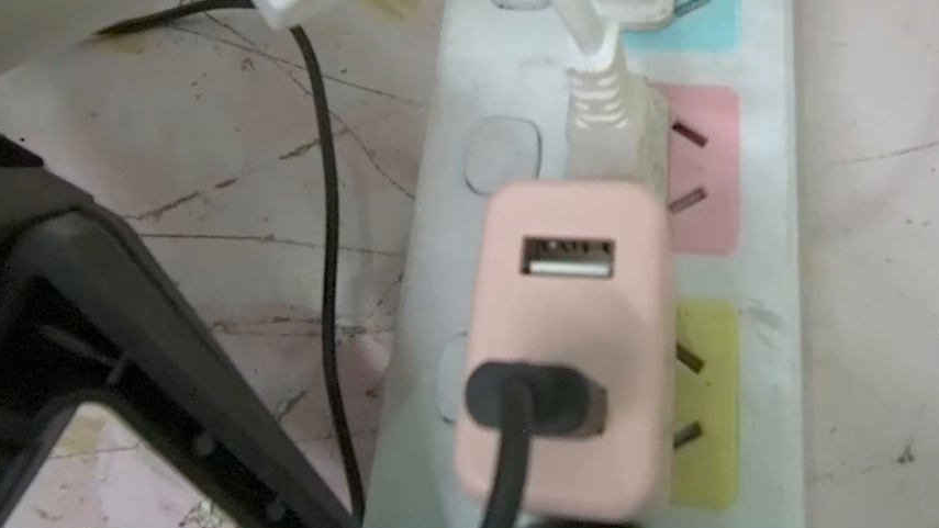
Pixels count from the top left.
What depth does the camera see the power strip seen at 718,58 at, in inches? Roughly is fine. Around 6 inches.
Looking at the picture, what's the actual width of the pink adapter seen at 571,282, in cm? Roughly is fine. Around 3 centimetres.
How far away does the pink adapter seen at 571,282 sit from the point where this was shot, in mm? Around 101 millimetres.
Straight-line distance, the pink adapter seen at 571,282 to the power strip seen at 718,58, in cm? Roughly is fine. Around 8 centimetres.
